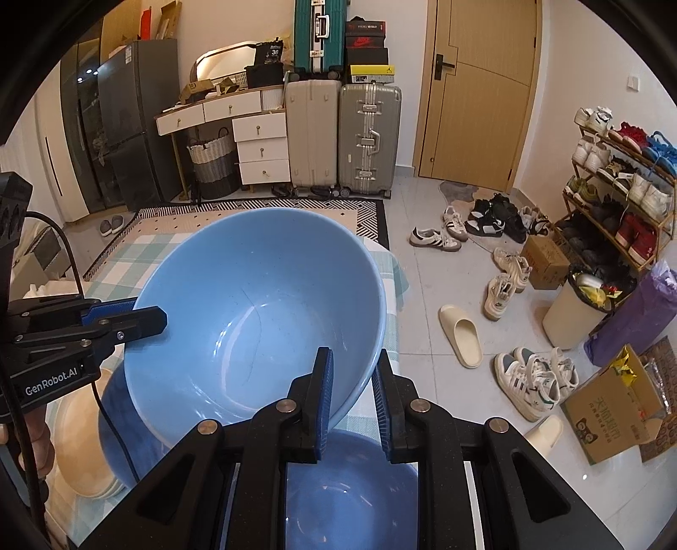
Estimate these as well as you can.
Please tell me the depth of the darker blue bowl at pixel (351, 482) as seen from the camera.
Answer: about 222 mm
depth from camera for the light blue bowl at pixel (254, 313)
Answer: about 224 mm
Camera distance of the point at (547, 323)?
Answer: about 1015 mm
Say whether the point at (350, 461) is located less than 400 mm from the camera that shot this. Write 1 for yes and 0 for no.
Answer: 1
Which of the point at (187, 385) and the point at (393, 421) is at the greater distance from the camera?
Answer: the point at (187, 385)
